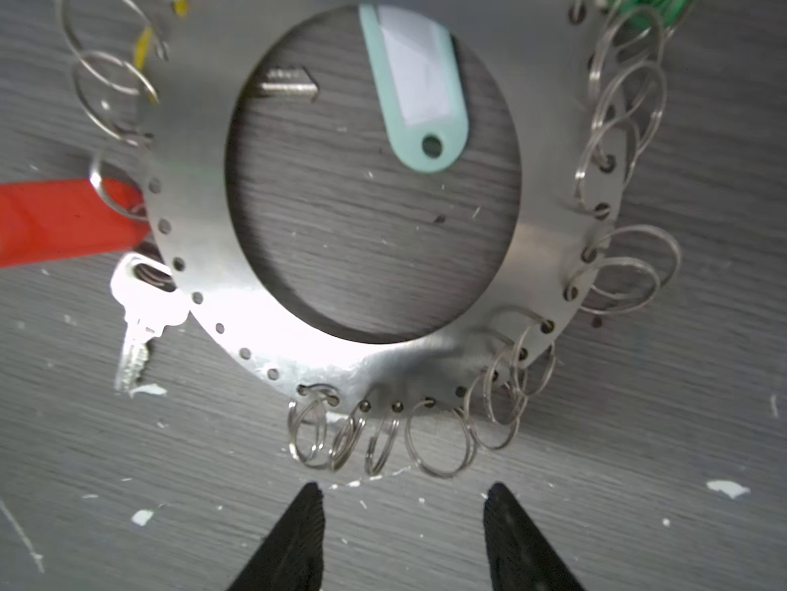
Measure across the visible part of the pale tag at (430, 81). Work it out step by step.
Real span ≈ 2.2 cm
Edges: (378, 94), (459, 75)
Span in pixels = √((459 - 378)² + (94 - 75)²) = 83 px
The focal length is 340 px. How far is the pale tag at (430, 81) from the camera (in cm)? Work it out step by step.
Depth = focal length × real span / span in pixels = 340 × 2.2 / 83 = 9.0 cm
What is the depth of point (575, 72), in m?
0.09
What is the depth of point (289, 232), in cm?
11.0
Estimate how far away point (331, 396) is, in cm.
12.3
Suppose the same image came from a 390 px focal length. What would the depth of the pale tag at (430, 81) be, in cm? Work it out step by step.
Depth = focal length × real span / span in pixels = 390 × 2.2 / 83 = 10.3 cm
